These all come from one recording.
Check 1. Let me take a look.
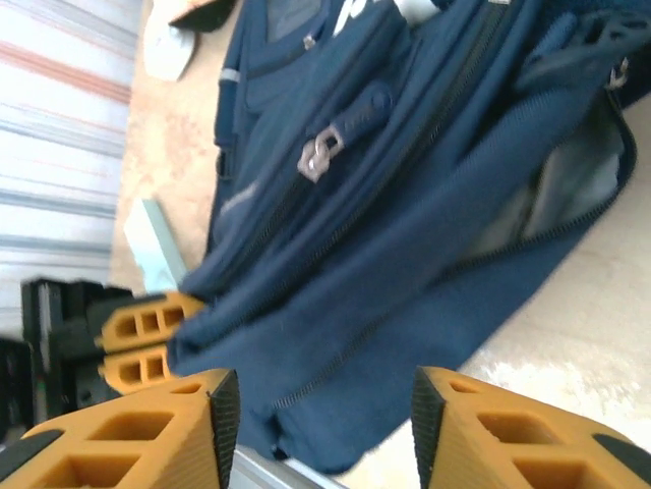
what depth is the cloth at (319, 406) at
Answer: Somewhere near 174mm.
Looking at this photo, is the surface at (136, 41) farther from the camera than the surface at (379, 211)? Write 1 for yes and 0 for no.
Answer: 1
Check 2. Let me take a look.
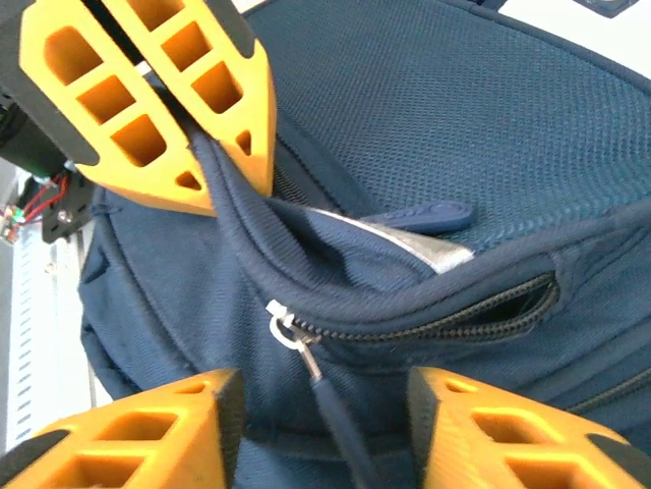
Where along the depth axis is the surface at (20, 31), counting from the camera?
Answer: Looks like 88mm.
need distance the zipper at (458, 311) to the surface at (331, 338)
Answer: Close to 30mm.
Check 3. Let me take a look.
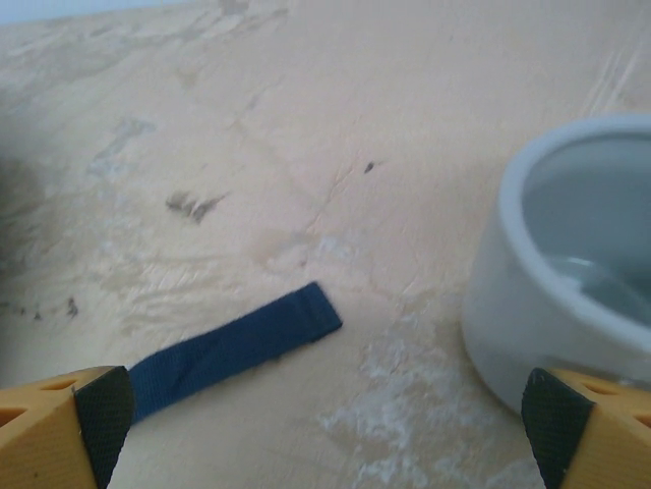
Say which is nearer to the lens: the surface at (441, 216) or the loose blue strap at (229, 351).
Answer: The loose blue strap at (229, 351) is nearer the lens.
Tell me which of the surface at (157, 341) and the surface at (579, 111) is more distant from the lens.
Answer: That would be the surface at (579, 111).
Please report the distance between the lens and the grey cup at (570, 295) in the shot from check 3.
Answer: Somewhere near 84mm.
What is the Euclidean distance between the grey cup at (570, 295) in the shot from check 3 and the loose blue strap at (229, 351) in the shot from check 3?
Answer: I get 124mm.
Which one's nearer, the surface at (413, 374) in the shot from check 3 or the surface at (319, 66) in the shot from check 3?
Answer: The surface at (413, 374) in the shot from check 3 is closer to the camera.
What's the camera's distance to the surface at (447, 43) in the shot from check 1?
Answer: About 146mm.
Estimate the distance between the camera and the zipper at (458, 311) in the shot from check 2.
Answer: Maybe 91mm.
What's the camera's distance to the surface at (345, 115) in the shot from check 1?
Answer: Around 150mm.
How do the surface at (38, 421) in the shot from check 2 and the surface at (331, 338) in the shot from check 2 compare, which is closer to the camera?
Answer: The surface at (331, 338) in the shot from check 2 is in front.
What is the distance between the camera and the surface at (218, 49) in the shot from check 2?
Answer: Around 102mm.
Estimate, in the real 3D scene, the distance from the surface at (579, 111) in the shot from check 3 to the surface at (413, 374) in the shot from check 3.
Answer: approx 185mm
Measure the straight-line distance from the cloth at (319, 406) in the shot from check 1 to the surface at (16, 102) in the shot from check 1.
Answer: Approximately 745mm.
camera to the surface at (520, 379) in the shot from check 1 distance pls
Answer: The depth is 237mm.
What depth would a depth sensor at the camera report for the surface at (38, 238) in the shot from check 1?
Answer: Approximately 666mm.
